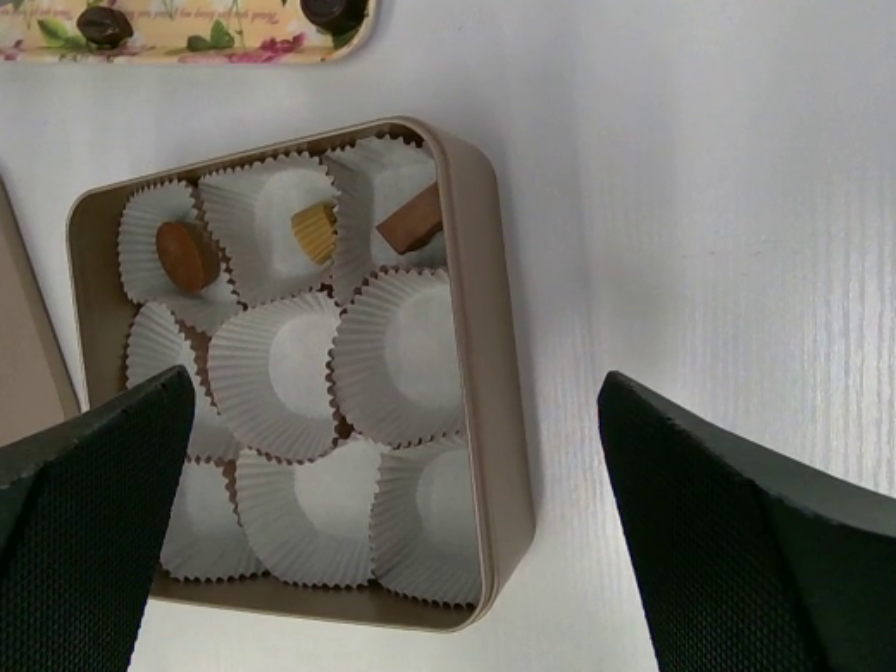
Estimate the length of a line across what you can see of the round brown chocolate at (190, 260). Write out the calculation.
Actual size ~ 3.7 cm
Edges: (165, 222), (207, 285)
Size in the image = sqrt((207 - 165)**2 + (285 - 222)**2) = 76 px
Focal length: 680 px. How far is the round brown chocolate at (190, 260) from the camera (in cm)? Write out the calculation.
Depth = focal length * actual size / size in the image = 680 * 3.7 / 76 = 33.1 cm
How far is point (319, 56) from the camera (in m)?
0.29
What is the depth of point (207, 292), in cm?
33.2
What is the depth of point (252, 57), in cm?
30.6
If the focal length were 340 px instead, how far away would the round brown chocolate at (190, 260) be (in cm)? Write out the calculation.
Depth = focal length * actual size / size in the image = 340 * 3.7 / 76 = 16.6 cm
